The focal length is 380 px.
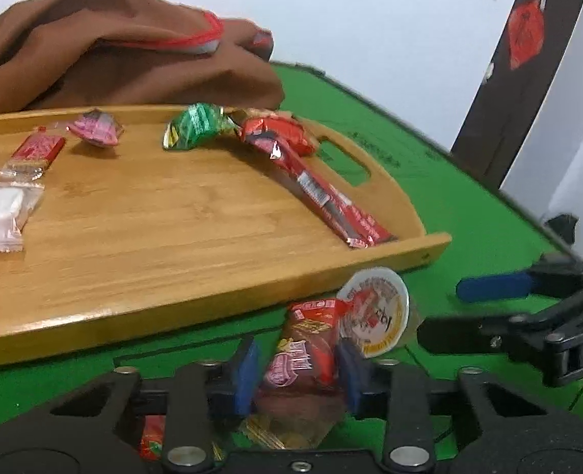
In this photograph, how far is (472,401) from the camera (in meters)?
0.075

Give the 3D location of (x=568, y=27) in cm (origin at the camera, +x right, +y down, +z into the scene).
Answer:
(164.5, -128.8, 156.4)

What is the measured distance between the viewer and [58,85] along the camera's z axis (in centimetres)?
28.5

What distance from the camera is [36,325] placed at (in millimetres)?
124

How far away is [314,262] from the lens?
21.1 centimetres

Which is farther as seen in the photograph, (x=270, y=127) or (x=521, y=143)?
(x=521, y=143)

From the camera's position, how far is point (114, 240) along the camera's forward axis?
8.02 inches

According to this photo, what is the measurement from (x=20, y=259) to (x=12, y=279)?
0.049ft

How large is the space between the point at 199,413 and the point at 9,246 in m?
0.159

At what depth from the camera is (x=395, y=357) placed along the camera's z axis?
0.206 metres

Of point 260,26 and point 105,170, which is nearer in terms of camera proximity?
point 105,170

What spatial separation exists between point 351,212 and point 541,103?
2.355 meters

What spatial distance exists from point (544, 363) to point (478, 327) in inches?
1.59

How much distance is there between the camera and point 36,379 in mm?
130

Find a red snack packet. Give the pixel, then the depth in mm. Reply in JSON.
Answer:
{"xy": [308, 345], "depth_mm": 147}

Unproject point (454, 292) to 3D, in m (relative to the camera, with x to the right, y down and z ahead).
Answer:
(0.129, 0.043, 0.280)

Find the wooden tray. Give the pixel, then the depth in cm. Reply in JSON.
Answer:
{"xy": [181, 243], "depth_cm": 21.9}

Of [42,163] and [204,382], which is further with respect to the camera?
[42,163]

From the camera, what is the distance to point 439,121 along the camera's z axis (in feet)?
4.333
